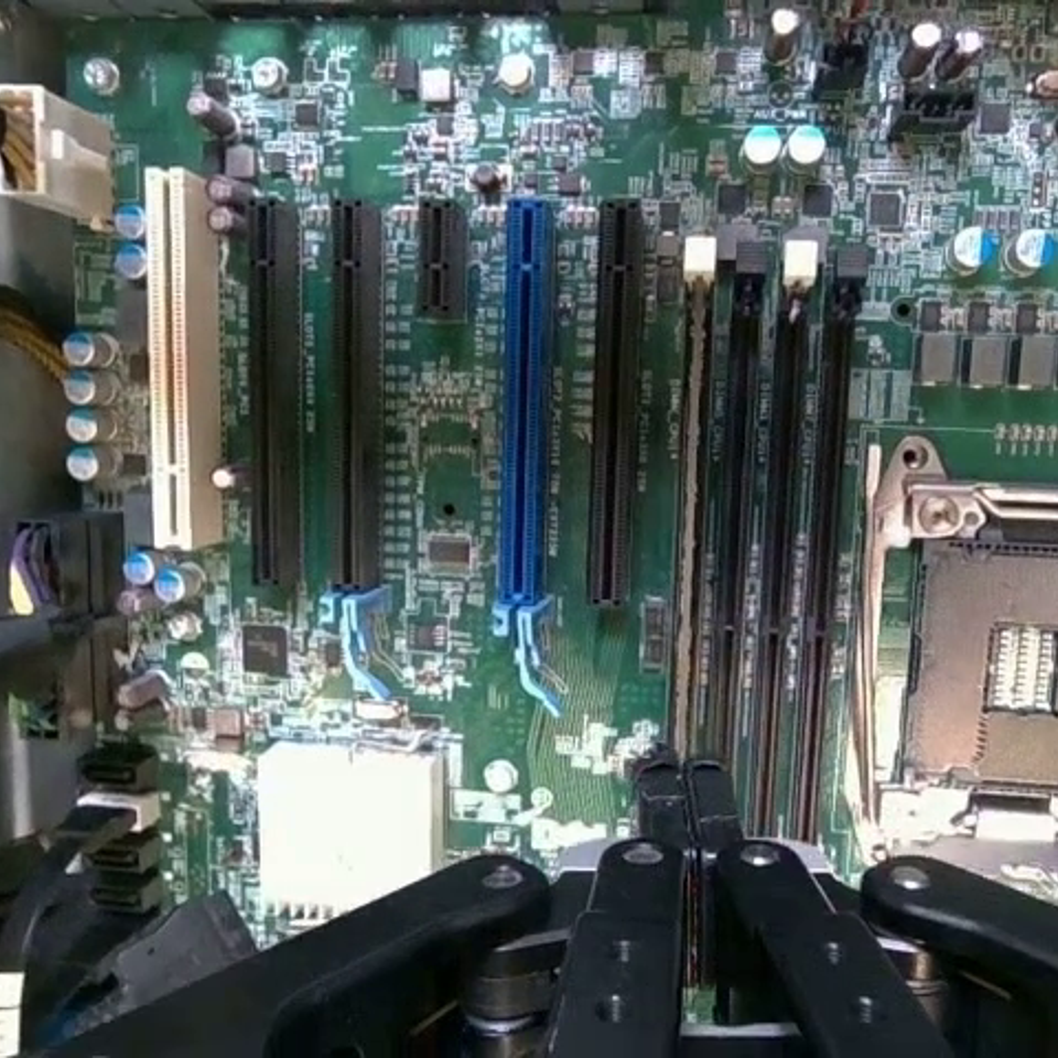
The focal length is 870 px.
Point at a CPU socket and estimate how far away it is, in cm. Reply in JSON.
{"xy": [1023, 664], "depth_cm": 19.7}
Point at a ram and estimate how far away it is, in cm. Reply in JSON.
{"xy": [693, 483], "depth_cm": 19.9}
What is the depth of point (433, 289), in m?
0.194
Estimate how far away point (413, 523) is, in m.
0.210
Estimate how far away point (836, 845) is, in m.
0.206
